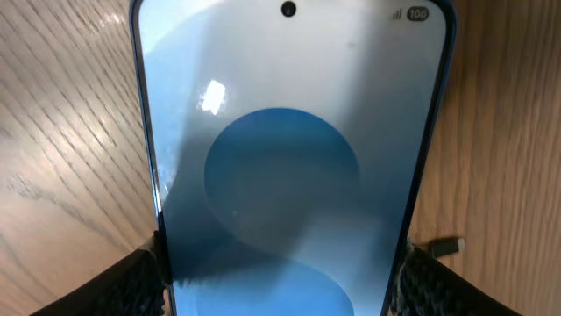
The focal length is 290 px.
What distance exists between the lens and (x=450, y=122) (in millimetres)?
170

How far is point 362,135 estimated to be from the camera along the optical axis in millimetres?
72

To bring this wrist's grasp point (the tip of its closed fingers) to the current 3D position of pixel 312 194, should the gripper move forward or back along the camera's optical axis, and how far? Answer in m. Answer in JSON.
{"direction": "back", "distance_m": 0.017}

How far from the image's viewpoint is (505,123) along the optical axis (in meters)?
0.174

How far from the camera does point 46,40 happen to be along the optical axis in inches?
5.04

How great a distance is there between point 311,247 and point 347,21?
0.061m

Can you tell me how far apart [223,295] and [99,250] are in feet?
0.476

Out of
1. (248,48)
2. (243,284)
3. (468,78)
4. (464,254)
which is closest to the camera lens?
(248,48)

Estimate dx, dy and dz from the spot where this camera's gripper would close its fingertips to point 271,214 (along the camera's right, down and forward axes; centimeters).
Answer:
(-0.2, -1.8, -1.5)

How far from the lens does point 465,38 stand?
0.479 ft

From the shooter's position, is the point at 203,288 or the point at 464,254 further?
the point at 464,254

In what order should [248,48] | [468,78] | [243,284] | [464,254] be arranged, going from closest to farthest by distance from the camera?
[248,48]
[243,284]
[468,78]
[464,254]

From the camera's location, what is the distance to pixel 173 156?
7.6cm

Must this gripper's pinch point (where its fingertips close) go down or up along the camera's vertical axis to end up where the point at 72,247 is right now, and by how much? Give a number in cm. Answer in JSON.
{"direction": "down", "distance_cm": 2.5}

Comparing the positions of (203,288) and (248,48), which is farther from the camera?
(203,288)

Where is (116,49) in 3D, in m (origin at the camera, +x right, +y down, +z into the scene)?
(-0.078, -0.051, 0.133)

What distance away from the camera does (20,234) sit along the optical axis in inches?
7.04

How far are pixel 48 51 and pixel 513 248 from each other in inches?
13.47

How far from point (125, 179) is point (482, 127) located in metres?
0.218

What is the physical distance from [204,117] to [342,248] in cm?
5.4

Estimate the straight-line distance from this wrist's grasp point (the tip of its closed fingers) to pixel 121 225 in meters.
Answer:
0.135

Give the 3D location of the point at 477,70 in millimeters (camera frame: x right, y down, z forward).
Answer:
(107, -48, 155)

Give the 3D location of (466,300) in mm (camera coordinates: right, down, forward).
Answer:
(40, 31, 61)

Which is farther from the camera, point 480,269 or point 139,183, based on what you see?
point 480,269

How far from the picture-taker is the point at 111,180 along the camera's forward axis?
16.6 centimetres

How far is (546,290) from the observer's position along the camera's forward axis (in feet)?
0.893

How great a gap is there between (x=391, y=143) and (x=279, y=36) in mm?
38
